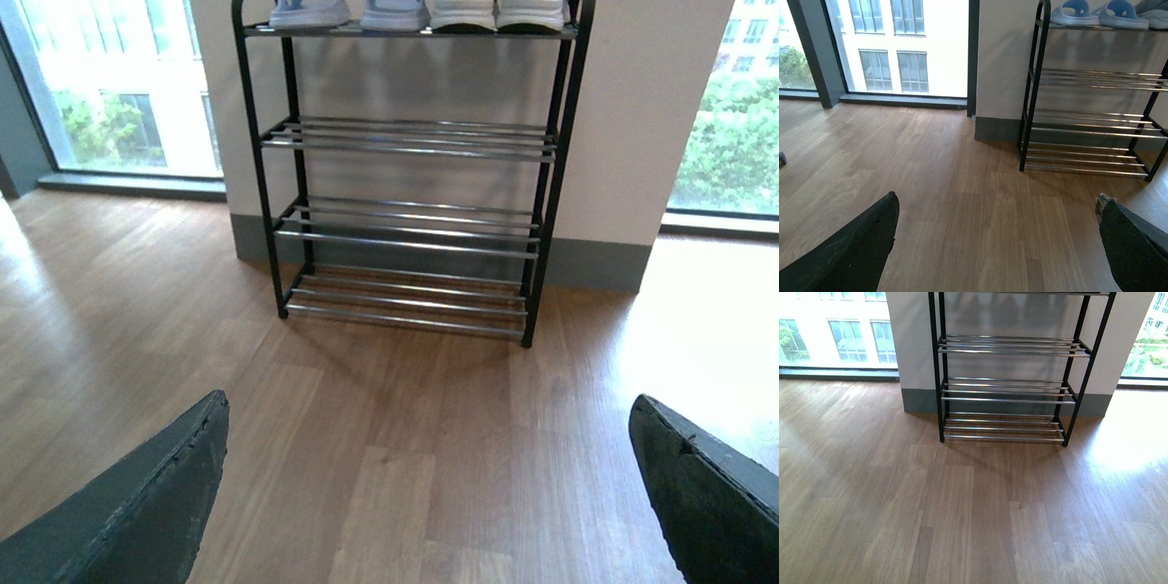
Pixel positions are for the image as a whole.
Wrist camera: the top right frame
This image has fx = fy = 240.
Q1. How far away from the viewer does the rack at pixel <1095, 79> sit?
A1. Approx. 0.975 m.

Q2. is pixel <1135, 22> behind pixel <835, 117> depth-wise
A2. No.

Q3. Depth-wise, pixel <1030, 233> or pixel <1155, 270>: which comes first?
A3. Pixel <1155, 270>.

Q4. Depth reading at pixel <851, 86>?
A4. Approx. 1.667 m.

Q5. distance camera pixel <827, 27>
A5. Approx. 1.429 m.

Q6. Estimate how far from the lens pixel <1021, 268> is.
A6. Approx. 0.625 m.

